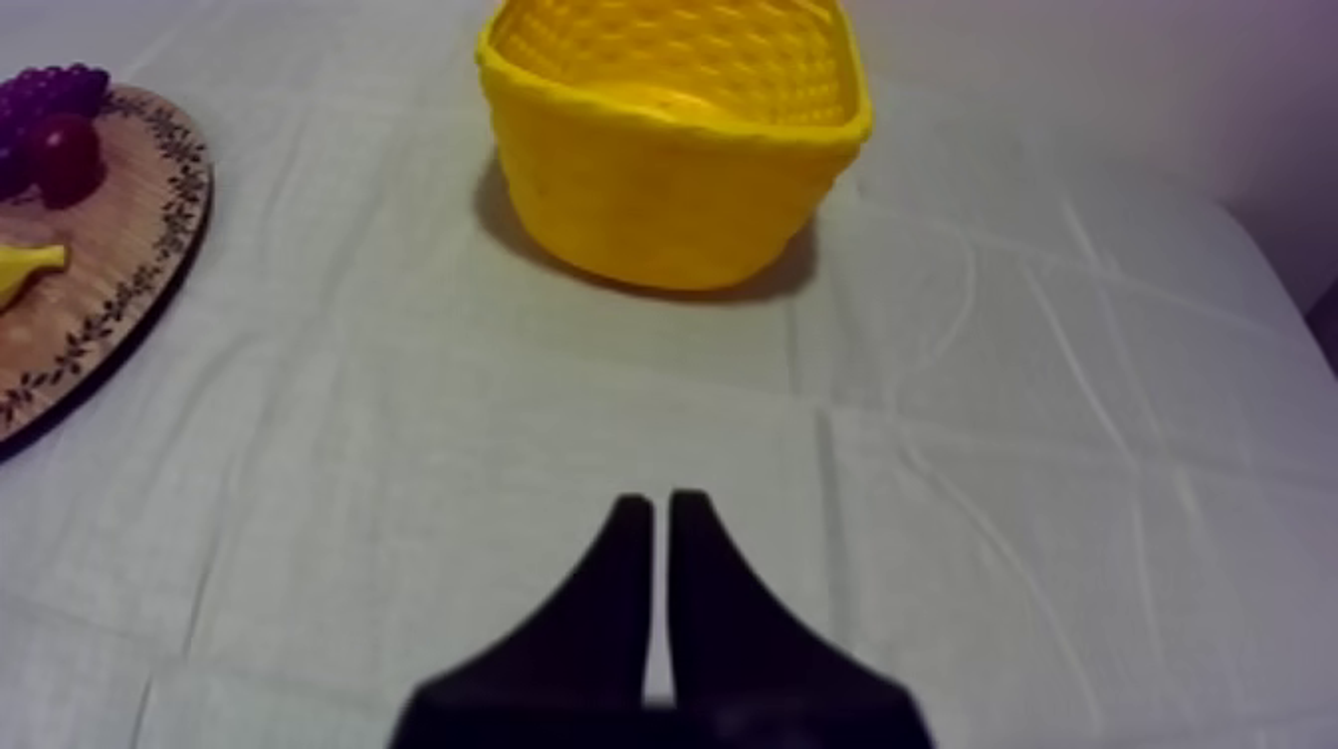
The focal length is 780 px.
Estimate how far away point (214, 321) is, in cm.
30.0
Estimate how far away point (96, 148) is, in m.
0.32
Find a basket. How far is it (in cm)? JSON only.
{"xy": [677, 142], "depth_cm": 29.1}
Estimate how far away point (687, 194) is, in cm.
31.5
